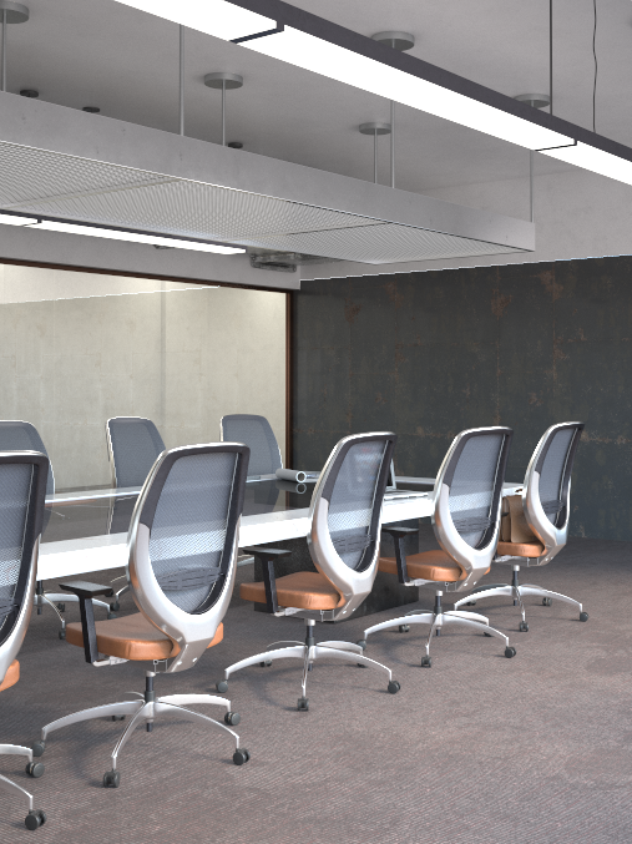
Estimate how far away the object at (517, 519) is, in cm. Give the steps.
Endpoints: (518, 492), (518, 542)
True size ≈ 29.5 cm
Size in pixels = 542 - 492 = 50 px
Focal length ≈ 1110 px
Depth = focal length · true size / size in pixels = 1110 · 29.5 / 50 = 654.9 cm
